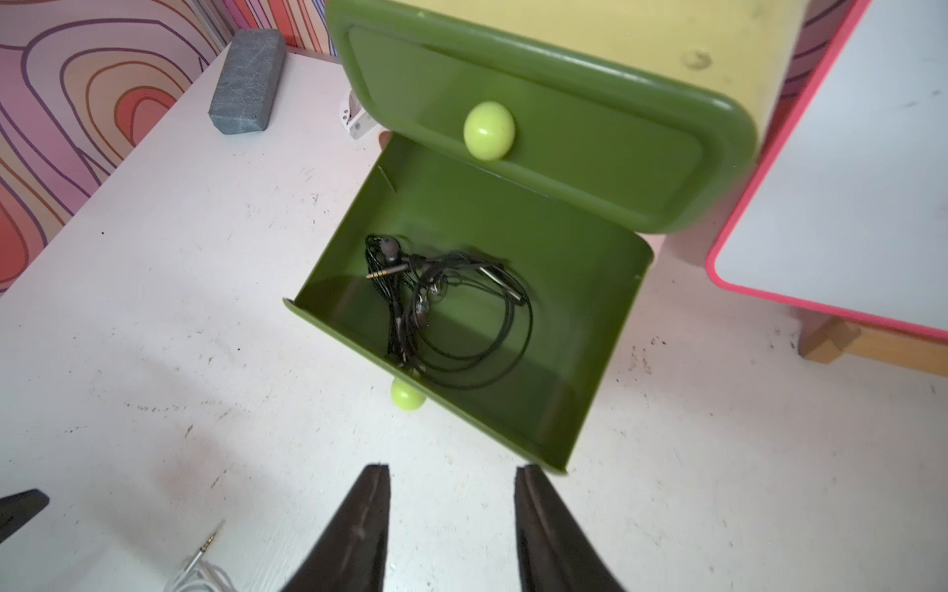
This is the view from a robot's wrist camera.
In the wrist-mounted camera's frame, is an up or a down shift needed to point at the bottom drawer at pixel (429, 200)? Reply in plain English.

In the wrist camera frame, the gripper points at the bottom drawer at pixel (429, 200) by going up.

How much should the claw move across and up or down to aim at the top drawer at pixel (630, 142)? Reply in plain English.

Before approaching the top drawer at pixel (630, 142), the arm must first move 0.069 m right and 0.080 m up.

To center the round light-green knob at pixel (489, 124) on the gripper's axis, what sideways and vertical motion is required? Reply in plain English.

The sideways and vertical offset from the gripper's axis to the round light-green knob at pixel (489, 124) is 0.013 m right and 0.085 m up.

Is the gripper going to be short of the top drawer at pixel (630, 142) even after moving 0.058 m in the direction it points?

Yep.

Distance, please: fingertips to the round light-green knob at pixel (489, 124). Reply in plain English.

The round light-green knob at pixel (489, 124) lies roughly 0.136 m from the fingertips.

